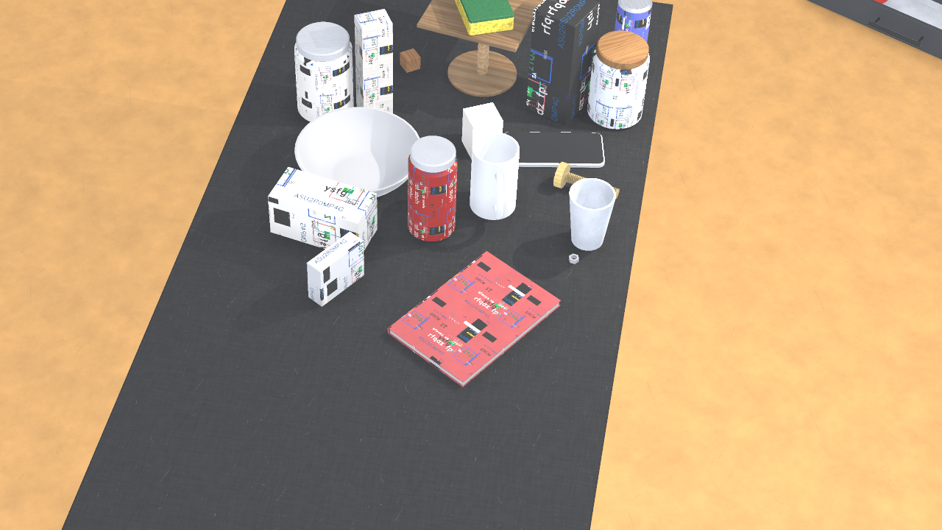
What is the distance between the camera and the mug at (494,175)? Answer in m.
2.35

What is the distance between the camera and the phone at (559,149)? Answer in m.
2.52

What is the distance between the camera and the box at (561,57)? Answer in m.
2.48

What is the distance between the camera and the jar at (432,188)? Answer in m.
2.30

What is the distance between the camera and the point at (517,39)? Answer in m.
2.48

